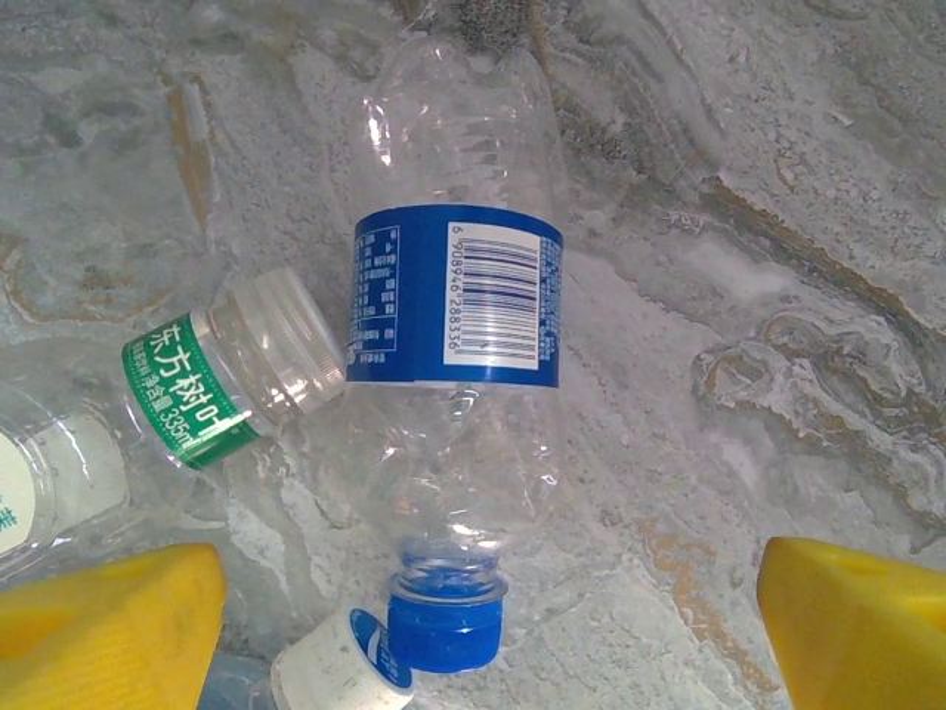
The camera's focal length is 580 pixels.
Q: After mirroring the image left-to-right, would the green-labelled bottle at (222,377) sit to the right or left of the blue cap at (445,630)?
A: right
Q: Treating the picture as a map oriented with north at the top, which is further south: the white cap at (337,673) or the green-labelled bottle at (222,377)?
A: the white cap
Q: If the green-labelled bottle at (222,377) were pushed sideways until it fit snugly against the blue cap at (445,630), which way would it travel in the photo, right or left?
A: right
